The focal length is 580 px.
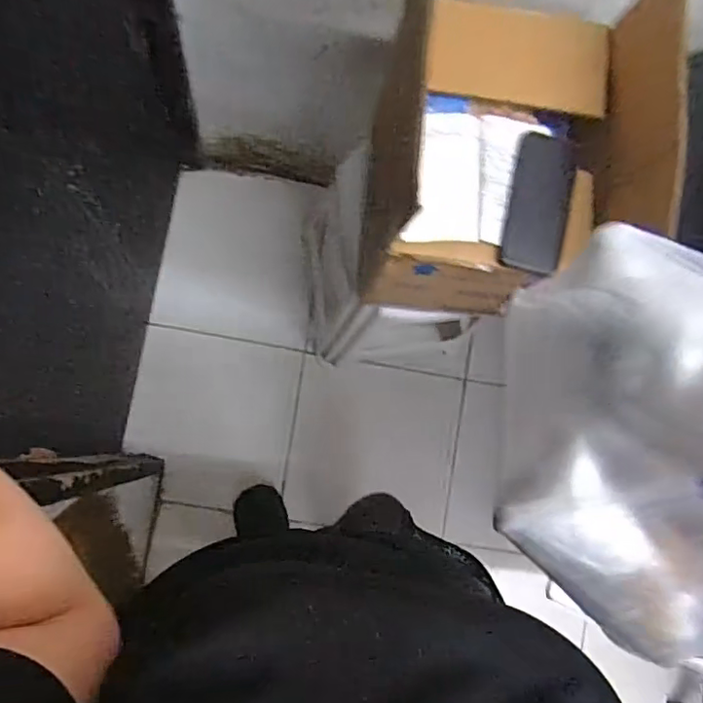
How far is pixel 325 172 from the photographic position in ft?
4.097

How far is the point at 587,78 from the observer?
2.761 feet

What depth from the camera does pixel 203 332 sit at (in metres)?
1.415

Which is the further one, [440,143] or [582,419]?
[440,143]

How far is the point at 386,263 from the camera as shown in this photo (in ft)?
2.584

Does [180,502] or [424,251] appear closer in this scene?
[424,251]

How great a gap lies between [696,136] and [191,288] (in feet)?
3.394

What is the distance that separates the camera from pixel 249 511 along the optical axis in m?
1.337

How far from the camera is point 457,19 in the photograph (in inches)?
34.84

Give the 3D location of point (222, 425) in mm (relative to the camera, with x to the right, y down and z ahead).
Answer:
(-320, 191, 1404)

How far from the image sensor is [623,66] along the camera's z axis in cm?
79.6

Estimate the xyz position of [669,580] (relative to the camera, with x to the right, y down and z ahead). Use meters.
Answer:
(0.171, 0.126, 0.304)

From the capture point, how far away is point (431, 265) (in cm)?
77.5

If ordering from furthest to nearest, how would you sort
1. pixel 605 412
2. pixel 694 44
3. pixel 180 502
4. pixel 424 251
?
pixel 180 502 > pixel 694 44 > pixel 424 251 > pixel 605 412

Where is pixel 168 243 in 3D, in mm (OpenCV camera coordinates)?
(-439, -242, 1418)

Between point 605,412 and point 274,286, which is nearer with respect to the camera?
point 605,412

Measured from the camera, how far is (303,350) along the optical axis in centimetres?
143.2

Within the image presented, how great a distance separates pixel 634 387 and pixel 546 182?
2.287 ft

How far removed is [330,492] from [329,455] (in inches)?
3.65

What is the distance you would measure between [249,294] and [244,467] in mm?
423

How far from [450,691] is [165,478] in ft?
3.999

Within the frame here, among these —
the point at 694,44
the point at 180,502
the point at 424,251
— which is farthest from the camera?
the point at 180,502

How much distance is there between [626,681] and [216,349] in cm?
107.2
